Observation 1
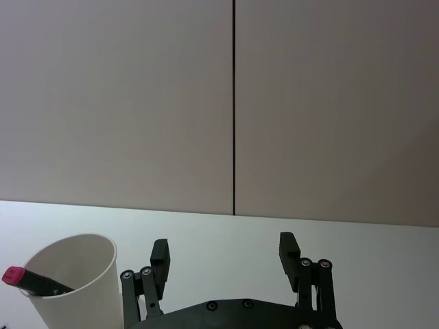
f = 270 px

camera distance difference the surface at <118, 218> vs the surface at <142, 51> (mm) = 109
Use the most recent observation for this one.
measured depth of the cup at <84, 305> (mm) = 257
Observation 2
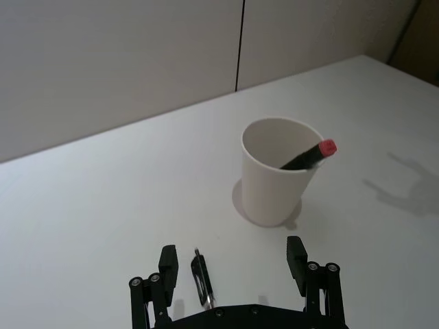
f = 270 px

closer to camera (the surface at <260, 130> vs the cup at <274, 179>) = cup at <274, 179>
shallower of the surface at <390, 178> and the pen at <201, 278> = pen at <201, 278>
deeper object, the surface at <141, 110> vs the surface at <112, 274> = surface at <141, 110>
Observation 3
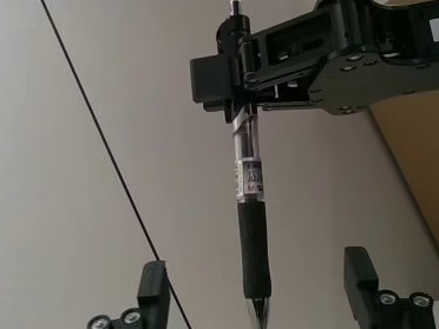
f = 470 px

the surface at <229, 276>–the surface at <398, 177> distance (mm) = 472
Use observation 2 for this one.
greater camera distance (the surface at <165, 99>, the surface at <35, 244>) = surface at <165, 99>
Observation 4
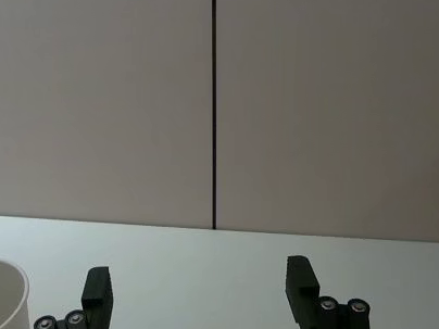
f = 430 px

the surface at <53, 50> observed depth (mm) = 451
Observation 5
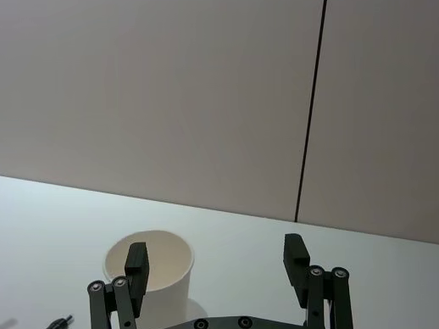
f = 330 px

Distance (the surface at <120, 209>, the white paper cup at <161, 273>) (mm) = 254
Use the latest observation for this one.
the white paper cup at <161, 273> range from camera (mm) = 381
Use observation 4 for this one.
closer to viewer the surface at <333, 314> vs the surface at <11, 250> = surface at <333, 314>
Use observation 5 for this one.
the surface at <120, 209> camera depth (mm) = 604
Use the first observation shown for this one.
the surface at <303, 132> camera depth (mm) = 446
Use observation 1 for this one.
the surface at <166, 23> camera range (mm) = 405
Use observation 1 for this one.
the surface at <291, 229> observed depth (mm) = 494
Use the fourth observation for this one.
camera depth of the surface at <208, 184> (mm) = 515
